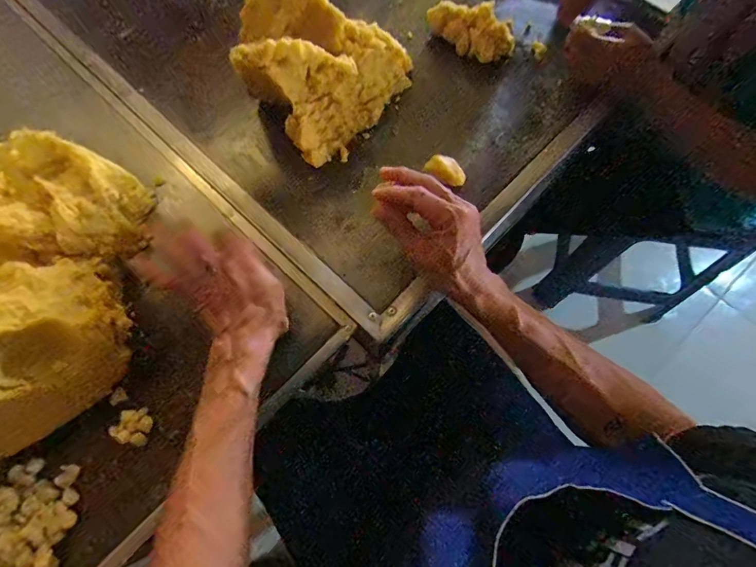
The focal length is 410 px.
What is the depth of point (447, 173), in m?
0.472
